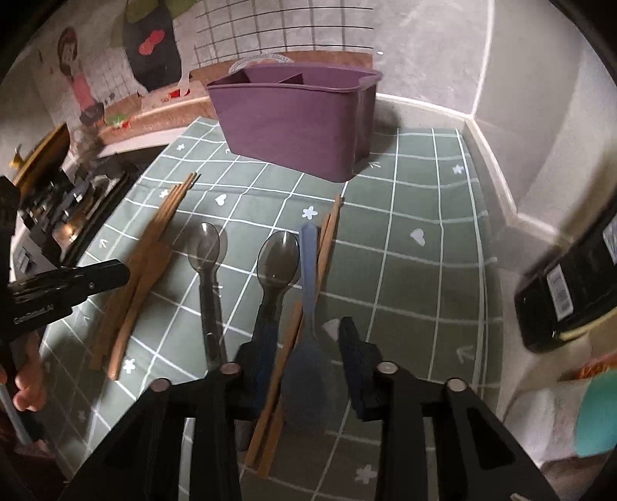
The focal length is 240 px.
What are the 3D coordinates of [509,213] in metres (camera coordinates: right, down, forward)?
(0.161, -0.039, 0.135)

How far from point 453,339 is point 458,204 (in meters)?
0.127

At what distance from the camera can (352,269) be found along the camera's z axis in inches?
7.10

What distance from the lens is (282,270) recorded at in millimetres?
184

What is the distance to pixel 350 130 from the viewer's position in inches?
7.22

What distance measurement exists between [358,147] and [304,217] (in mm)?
94

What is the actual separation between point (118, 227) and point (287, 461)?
31.4 centimetres

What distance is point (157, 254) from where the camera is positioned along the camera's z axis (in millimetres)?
207

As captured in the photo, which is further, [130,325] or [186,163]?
[186,163]

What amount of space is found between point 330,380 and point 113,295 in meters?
0.222

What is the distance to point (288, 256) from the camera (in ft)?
0.626

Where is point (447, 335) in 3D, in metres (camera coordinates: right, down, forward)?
(0.100, 0.052, 0.142)

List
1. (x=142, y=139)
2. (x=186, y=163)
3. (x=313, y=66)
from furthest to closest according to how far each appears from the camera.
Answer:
(x=142, y=139) → (x=186, y=163) → (x=313, y=66)

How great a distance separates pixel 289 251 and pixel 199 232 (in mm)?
96

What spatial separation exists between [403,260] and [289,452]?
163 millimetres

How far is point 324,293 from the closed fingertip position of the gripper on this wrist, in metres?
0.047

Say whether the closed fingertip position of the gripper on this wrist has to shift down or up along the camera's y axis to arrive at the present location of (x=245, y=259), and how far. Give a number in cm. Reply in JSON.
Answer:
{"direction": "up", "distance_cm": 3.8}

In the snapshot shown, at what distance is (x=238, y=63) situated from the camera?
0.852 feet

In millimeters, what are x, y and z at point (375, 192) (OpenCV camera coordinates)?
(67, -69, 222)

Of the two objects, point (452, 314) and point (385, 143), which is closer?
point (452, 314)

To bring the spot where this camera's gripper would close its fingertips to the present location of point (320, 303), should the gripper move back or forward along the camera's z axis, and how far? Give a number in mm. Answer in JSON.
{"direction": "forward", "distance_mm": 39}

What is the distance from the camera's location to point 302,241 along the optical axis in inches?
7.55

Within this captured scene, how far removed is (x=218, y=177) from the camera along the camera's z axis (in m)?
0.262

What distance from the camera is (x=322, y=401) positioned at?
0.427 feet

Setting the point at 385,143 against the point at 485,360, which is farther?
the point at 385,143

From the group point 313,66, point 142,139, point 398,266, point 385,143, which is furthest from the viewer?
point 142,139

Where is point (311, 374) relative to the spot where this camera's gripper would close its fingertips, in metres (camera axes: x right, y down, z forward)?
(0.002, 0.035, 0.010)
